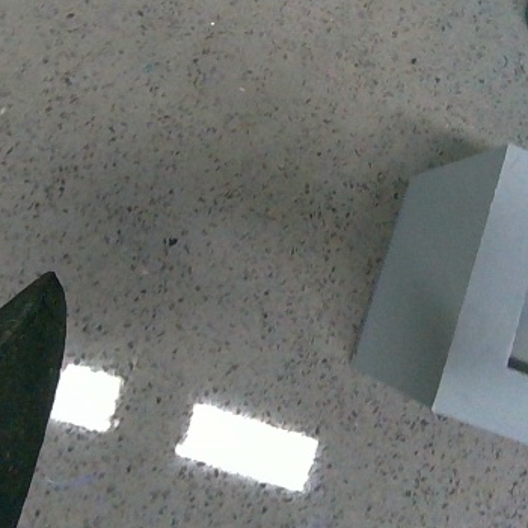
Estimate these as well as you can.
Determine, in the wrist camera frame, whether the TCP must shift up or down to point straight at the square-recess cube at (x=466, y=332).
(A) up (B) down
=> B
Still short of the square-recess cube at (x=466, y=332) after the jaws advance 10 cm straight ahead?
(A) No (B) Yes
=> A
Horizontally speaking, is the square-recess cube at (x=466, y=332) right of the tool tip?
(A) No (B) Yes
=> B
